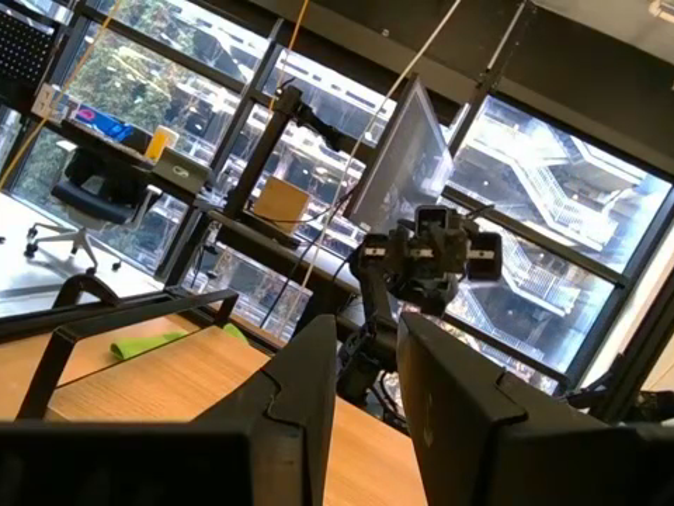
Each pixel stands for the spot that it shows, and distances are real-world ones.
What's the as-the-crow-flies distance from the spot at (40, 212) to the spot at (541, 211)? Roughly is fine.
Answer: 362 centimetres
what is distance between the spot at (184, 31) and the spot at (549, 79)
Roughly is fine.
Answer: 272 centimetres
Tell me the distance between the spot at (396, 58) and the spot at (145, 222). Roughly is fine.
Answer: 224 centimetres
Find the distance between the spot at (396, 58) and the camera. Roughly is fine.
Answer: 334 centimetres
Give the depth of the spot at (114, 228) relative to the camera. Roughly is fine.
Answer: 318 centimetres
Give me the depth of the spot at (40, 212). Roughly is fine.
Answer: 317 centimetres
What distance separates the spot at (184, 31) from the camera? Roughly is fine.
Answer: 344 centimetres
